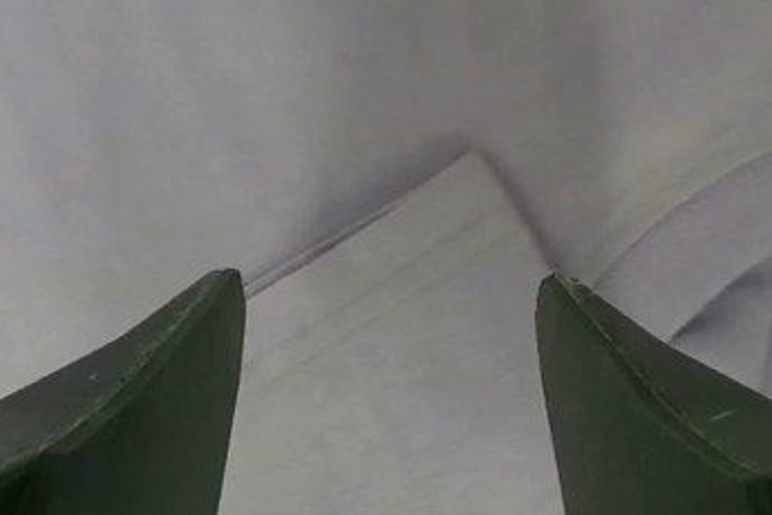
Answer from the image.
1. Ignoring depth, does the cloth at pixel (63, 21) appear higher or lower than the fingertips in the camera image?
higher
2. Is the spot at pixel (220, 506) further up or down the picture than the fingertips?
down
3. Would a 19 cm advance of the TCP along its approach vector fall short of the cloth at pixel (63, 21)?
no
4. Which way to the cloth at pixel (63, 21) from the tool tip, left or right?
left
